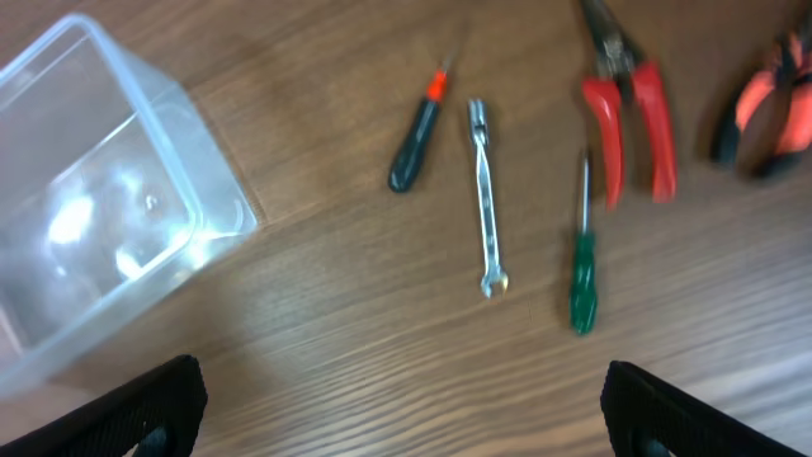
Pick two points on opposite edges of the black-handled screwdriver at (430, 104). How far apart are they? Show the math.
Real size ≈ 12.4 cm
Edge pixels: (395, 192), (452, 52)
Size in the image = sqrt((452 - 395)^2 + (192 - 52)^2) = 151 px
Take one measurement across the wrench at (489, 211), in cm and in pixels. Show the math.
Real size ≈ 14.1 cm
Edge pixels: (481, 101), (495, 285)
Size in the image = sqrt((495 - 481)^2 + (285 - 101)^2) = 185 px
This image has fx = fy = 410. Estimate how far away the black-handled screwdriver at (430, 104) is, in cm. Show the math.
Depth = focal length * real size / size in the image = 410 * 12.4 / 151 = 33.7 cm
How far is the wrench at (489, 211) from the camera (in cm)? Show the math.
Depth = focal length * real size / size in the image = 410 * 14.1 / 185 = 31.2 cm
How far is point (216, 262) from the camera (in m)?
0.36
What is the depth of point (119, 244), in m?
0.38
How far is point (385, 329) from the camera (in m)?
0.34
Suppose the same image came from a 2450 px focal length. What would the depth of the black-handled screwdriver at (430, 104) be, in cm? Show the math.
Depth = focal length * real size / size in the image = 2450 * 12.4 / 151 = 201.2 cm
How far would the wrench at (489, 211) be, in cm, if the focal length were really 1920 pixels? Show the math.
Depth = focal length * real size / size in the image = 1920 * 14.1 / 185 = 146.3 cm
